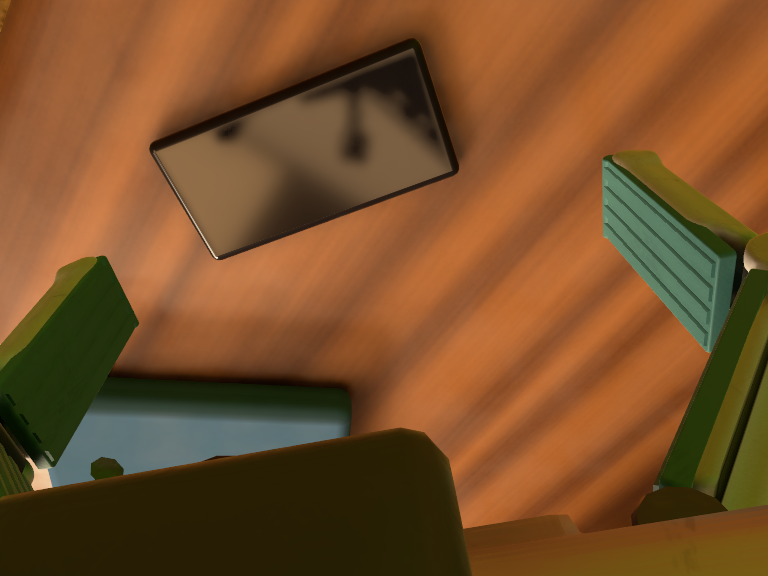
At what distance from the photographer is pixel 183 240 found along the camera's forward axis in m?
0.28

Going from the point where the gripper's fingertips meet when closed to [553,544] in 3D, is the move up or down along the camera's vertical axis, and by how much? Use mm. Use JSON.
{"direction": "down", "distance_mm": 34}

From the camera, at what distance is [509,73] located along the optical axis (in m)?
0.25

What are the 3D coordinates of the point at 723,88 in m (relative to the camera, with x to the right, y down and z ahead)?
(0.143, -0.084, 0.253)

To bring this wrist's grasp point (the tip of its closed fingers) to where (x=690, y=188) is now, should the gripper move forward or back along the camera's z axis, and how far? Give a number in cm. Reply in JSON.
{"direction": "back", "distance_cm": 3.4}

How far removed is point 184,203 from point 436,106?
0.12m

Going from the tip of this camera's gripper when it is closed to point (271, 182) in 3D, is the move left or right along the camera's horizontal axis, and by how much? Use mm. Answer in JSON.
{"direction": "left", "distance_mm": 40}

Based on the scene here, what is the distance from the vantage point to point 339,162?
10.01 inches

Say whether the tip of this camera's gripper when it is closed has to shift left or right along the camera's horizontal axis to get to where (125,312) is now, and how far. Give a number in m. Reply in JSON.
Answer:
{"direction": "left", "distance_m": 0.068}

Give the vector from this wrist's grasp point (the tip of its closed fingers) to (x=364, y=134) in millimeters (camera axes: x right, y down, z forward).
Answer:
(0, -51, 76)

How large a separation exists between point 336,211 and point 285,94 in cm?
5.4

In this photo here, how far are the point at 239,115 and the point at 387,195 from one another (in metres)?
0.07

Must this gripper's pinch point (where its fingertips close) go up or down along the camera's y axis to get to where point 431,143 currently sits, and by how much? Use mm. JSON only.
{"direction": "up", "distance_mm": 48}

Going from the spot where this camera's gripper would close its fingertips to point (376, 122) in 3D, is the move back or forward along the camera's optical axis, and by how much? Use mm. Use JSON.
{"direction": "forward", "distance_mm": 74}

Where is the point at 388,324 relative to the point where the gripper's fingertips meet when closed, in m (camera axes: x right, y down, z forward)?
(0.010, 0.031, 0.136)

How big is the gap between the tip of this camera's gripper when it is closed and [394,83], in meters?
0.10

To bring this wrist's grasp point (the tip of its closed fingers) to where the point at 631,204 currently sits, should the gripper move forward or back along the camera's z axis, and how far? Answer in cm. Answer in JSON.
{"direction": "back", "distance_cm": 2.3}

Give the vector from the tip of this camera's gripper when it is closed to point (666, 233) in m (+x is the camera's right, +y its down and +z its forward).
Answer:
(0.070, 0.000, -0.041)

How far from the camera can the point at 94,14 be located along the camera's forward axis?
0.748 ft

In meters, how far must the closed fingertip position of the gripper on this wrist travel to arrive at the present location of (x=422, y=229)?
0.11
